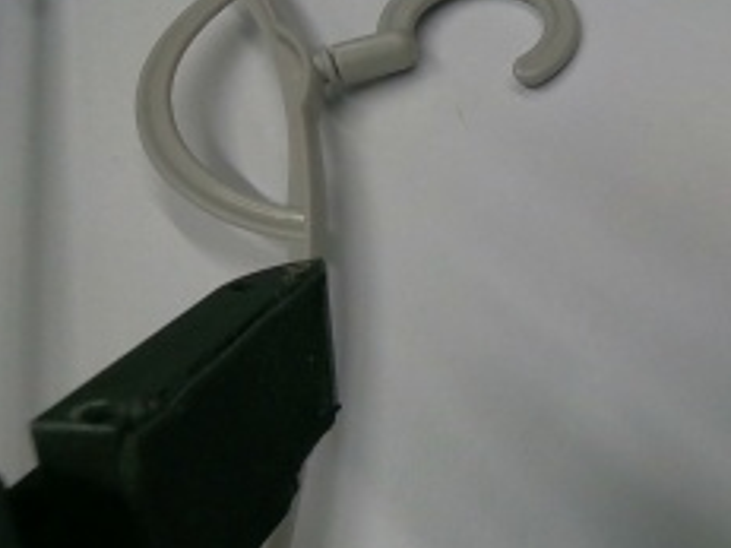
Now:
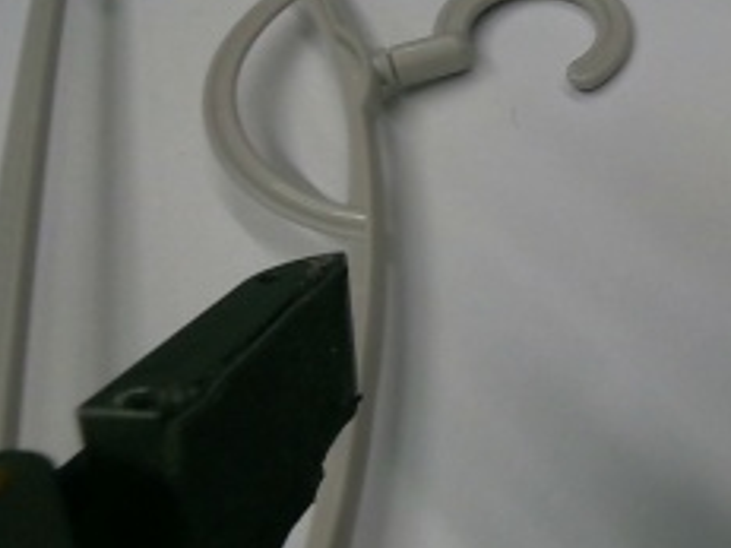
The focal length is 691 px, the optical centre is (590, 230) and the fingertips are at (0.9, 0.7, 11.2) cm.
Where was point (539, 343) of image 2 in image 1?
[492, 342]
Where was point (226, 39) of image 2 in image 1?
[162, 39]
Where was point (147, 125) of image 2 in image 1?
[78, 128]
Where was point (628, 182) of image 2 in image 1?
[578, 178]
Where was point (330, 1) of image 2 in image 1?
[271, 0]
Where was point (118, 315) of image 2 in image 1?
[46, 324]
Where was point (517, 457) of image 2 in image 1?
[470, 457]
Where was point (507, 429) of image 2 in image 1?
[459, 428]
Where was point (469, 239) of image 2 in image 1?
[415, 237]
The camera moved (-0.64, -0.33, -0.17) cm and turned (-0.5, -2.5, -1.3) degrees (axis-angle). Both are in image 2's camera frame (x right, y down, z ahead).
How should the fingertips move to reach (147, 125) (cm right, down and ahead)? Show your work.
Same point in image 1: (78, 128)
Lens distortion: small
Corrected for the turn = (78, 128) rotated by (0.5, 2.5, 1.3) degrees = (125, 114)
Disparity in x = 125 - 147 = -22 px
Pixels from centre = 125 - 590 = -465 px
Depth = (focal length * move right - pixels from centre * move ahead) / disparity = (691 * (-0.64) - (-465) * (-0.17)) / (-22) = (-442.24 - 79.05) / (-22) = -521.29 / (-22) = 23.7 cm
Right of the camera ≈ -15.4 cm
Down from the camera ≈ -3.7 cm
Offset = (right, down, depth) - fingertips = (-15.4, -3.7, 23.7) - (0.9, 0.7, 11.2) = (-16.3, -4.4, 12.5) cm
Is that point where the fingertips would close? no
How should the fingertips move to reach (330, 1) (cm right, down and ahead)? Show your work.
Same point in image 1: (271, 0)
Lens distortion: small
Corrected for the turn = (271, 0) rotated by (0.5, 2.5, 1.3) degrees = (311, -9)
Disparity in x = 311 - 330 = -19 px
Pixels from centre = 311 - 590 = -279 px
Depth = (focal length * move right - pixels from centre * move ahead) / disparity = (691 * (-0.64) - (-279) * (-0.17)) / (-19) = (-442.24 - 47.43) / (-19) = -489.67 / (-19) = 25.8 cm
Right of the camera = (x - centre x) * depth / focal length = (330 - 590) * 25.8 / 691 = -9.7 cm
Down from the camera = (y - centre y) * depth / focal length = (1 - 230) * 25.8 / 691 = -8.6 cm
Offset = (right, down, depth) - fingertips = (-9.7, -8.6, 25.8) - (0.9, 0.7, 11.2) = (-10.6, -9.3, 14.6) cm
Is that point where the fingertips would close? no
